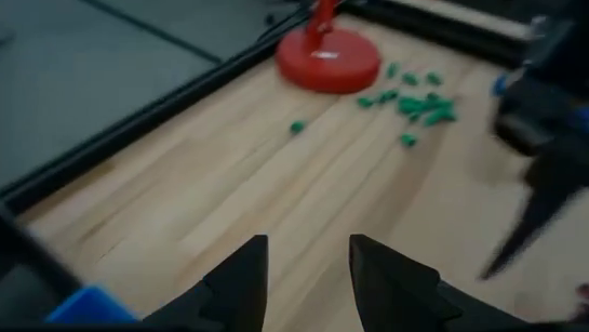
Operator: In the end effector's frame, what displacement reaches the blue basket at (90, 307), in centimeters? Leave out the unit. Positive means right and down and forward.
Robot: -12.9, +8.4, +7.9
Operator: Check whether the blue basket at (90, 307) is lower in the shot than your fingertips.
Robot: yes
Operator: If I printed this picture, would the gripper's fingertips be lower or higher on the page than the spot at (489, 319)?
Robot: higher
